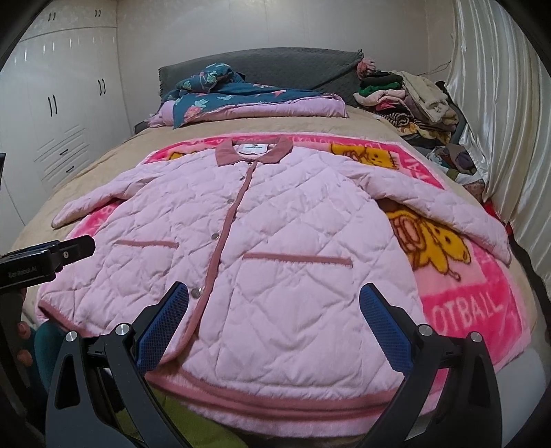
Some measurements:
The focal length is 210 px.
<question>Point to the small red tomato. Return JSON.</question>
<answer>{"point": null}</answer>
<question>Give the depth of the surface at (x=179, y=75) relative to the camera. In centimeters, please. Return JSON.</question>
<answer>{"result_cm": 169.1}</answer>
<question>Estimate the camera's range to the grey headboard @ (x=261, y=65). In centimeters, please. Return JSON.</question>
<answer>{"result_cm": 166.9}</answer>
